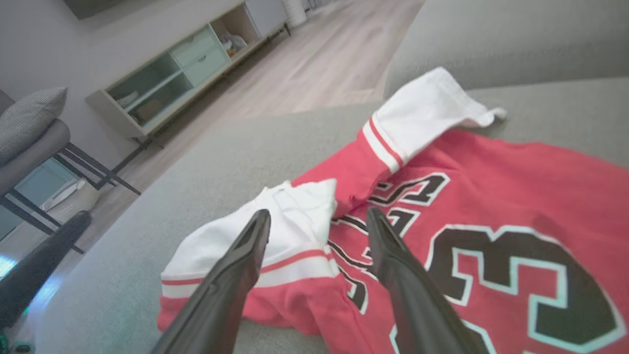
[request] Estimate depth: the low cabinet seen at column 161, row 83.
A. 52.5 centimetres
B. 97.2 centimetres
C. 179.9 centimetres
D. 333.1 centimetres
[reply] C
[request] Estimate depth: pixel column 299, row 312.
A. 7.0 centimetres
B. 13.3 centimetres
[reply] B
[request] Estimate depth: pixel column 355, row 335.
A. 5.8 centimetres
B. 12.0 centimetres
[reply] B
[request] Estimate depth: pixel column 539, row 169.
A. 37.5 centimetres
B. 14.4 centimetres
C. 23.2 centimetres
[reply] B
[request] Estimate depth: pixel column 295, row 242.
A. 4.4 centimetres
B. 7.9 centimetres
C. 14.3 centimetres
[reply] C
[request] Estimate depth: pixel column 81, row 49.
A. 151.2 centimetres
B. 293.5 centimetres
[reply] A
